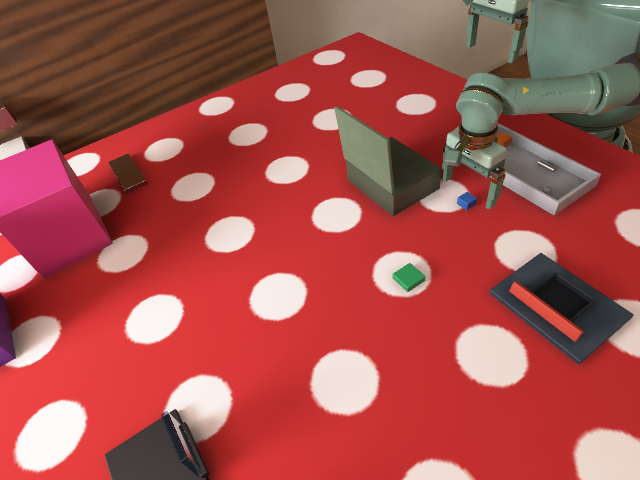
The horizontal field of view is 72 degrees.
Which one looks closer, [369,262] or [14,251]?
[369,262]

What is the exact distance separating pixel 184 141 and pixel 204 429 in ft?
2.804

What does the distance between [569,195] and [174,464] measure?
0.879m

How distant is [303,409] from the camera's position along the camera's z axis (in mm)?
700

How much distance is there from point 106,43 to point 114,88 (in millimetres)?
145

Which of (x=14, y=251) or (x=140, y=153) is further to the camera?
(x=140, y=153)

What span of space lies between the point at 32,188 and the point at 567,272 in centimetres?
105.5

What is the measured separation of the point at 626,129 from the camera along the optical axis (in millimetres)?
2289

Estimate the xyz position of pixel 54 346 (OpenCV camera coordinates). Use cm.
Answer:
(-51.0, 20.4, 84.2)

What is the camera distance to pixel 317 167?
112.0cm

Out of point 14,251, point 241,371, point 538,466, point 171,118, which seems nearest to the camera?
point 538,466

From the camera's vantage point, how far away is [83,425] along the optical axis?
0.727m

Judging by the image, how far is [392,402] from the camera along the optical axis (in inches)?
27.20

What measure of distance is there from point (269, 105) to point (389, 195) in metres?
0.615

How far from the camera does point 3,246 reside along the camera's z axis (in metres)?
1.060

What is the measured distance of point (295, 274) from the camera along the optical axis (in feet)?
2.922

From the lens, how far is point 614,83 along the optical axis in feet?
2.454

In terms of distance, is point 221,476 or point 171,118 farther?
point 171,118

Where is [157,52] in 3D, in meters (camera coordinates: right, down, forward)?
(-0.558, -0.644, 1.508)

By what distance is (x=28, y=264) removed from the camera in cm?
100.6

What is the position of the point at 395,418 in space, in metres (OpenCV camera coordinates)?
(0.116, 0.274, 0.674)

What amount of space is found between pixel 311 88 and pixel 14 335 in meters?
1.035

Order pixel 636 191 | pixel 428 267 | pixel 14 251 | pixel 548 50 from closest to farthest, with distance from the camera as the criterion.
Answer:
1. pixel 428 267
2. pixel 636 191
3. pixel 14 251
4. pixel 548 50
